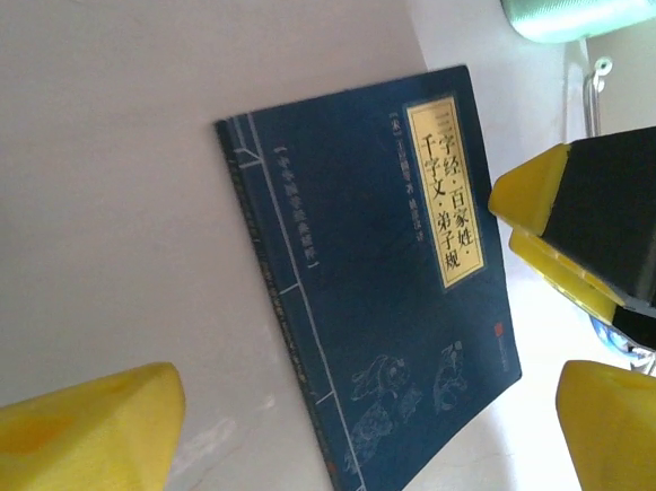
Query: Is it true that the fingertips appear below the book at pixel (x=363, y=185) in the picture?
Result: Yes.
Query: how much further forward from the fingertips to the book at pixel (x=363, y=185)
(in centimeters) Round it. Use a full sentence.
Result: Looking down the gripper's axis, the fingertips are behind the book at pixel (x=363, y=185) by 11 cm.
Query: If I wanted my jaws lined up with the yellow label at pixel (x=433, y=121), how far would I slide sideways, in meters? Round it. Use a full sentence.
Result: Relative to the jaws, the side-to-side position of the yellow label at pixel (x=433, y=121) is 0.03 m right.
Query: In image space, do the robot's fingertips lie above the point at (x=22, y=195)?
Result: No.
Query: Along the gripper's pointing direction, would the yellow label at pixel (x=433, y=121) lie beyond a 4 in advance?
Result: Yes
